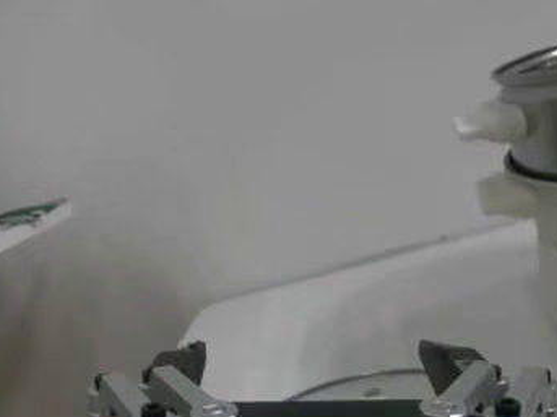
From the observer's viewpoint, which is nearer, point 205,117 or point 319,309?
point 319,309

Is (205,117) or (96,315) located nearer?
(205,117)

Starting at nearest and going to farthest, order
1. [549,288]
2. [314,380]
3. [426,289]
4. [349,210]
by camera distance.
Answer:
1. [549,288]
2. [314,380]
3. [426,289]
4. [349,210]

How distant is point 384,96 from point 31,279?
60.9 centimetres

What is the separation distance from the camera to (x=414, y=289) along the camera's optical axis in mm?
611

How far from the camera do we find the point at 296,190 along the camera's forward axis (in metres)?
0.748

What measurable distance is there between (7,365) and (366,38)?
2.547 feet

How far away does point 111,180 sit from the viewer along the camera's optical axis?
0.788 metres

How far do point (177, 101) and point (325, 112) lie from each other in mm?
204

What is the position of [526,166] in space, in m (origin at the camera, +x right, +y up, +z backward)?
(0.179, 0.030, -0.386)

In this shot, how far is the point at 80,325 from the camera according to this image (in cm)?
85.4

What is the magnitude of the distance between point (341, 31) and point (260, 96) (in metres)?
0.133

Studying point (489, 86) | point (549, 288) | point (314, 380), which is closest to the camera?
point (549, 288)

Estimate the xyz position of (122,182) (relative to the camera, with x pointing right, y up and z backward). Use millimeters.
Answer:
(-228, 37, -785)

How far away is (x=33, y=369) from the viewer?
0.889 metres

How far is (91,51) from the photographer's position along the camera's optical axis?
29.41 inches

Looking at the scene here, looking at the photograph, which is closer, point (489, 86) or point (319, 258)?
point (489, 86)

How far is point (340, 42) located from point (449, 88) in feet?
0.492

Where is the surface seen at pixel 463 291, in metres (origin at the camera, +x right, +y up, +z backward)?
(0.197, -0.088, -0.567)

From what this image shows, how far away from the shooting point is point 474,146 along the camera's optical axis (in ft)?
2.283

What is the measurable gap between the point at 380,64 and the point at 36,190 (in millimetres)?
535

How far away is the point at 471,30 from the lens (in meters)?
0.663

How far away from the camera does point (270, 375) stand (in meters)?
0.523
